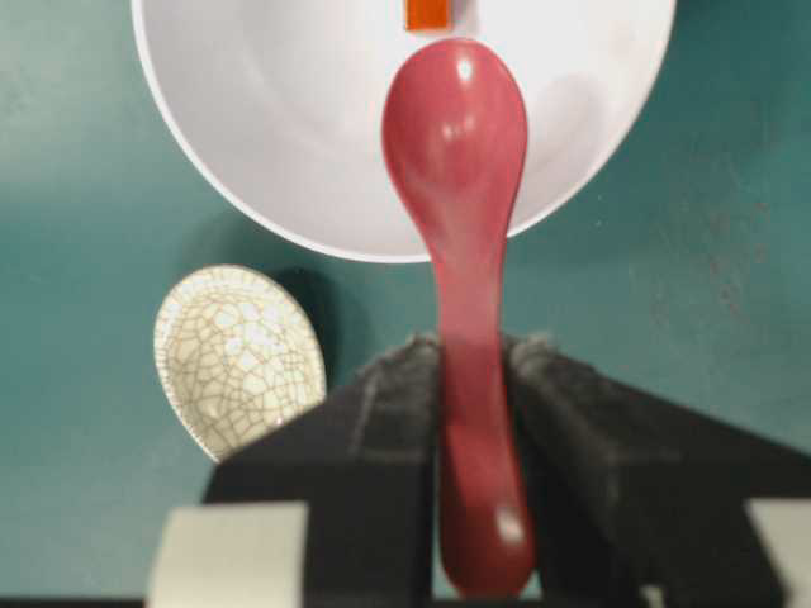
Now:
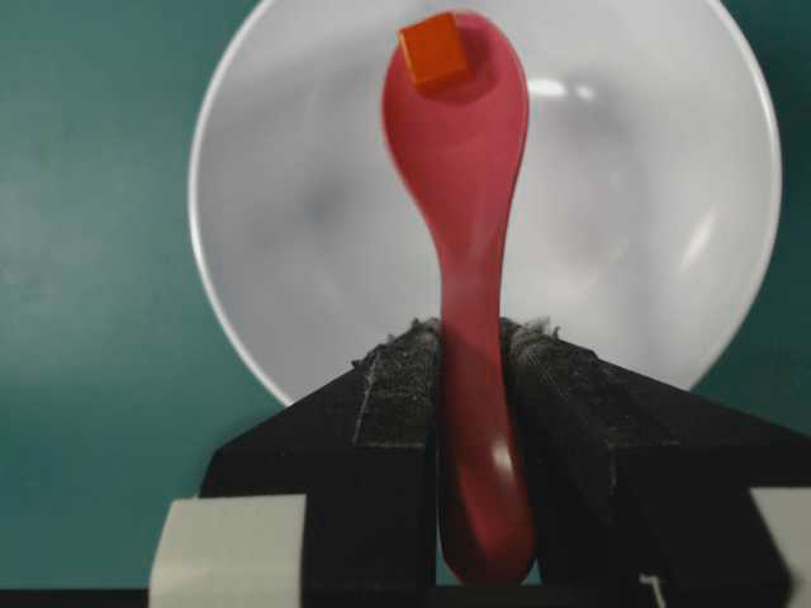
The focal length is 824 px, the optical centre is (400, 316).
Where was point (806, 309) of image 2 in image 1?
[730, 89]
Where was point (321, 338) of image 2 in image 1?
[271, 138]
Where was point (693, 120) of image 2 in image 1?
out of view
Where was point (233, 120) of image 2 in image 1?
out of view
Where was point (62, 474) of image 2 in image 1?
[62, 267]
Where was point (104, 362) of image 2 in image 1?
[84, 165]
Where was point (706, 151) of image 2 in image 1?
out of view
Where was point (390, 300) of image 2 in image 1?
[338, 97]
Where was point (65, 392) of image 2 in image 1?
[53, 194]
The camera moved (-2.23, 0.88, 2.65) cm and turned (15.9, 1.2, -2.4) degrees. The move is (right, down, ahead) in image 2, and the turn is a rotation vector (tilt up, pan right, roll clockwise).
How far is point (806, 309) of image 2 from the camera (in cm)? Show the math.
Same point in image 1: (730, 89)
Lens distortion: small
With the camera's turn undone = (730, 89) rotated by (-15.9, -1.2, 2.4) degrees = (704, 337)
Parallax in x = 704 - 806 = -102 px
Pixels from centre = 704 - 400 = 304 px
Depth = (focal length · move right - pixels from centre · move ahead) / parallax = (824 · (-2.23) - 304 · 2.65) / (-102) = (-1837.52 - 805.6) / (-102) = -2643.12 / (-102) = 25.9 cm
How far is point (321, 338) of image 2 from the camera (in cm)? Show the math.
Same point in image 1: (271, 138)
Lens distortion: small
With the camera's turn undone = (271, 138) rotated by (-15.9, -1.2, 2.4) degrees = (259, 364)
Parallax in x = 259 - 321 = -62 px
Pixels from centre = 259 - 400 = -141 px
Depth = (focal length · move right - pixels from centre · move ahead) / parallax = (824 · (-2.23) - (-141) · 2.65) / (-62) = (-1837.52 - (-373.65)) / (-62) = -1463.87 / (-62) = 23.6 cm
